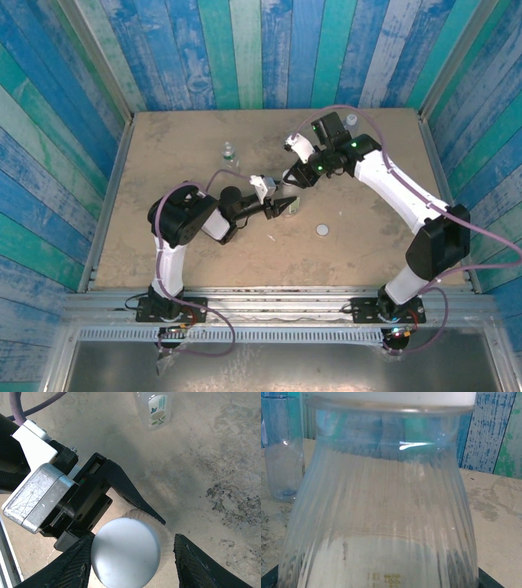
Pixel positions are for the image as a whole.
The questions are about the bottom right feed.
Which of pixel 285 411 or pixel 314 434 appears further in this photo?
pixel 314 434

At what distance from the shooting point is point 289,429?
31.2 cm

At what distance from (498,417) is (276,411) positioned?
0.49m

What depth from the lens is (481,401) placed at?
0.56m

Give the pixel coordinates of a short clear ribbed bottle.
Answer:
(379, 518)

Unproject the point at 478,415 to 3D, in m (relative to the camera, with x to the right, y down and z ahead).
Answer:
(0.209, -0.181, 0.578)

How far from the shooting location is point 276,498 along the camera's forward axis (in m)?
0.35

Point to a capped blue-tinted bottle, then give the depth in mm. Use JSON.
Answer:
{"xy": [282, 436], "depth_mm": 311}

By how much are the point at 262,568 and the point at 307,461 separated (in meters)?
0.33

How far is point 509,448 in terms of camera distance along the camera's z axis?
58.7cm

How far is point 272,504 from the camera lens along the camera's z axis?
34.6 centimetres

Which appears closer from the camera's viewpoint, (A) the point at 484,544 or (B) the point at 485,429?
(A) the point at 484,544

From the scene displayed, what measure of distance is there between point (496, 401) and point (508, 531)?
34.2 cm

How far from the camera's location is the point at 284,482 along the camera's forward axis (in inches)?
13.40

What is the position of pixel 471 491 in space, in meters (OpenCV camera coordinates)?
(0.154, 0.002, 0.466)

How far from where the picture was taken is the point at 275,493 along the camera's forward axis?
351 mm

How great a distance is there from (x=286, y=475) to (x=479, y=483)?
0.38 metres

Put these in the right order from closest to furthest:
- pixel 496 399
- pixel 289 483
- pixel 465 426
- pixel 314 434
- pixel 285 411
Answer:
pixel 285 411, pixel 289 483, pixel 496 399, pixel 465 426, pixel 314 434

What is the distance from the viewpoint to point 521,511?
1.346 feet
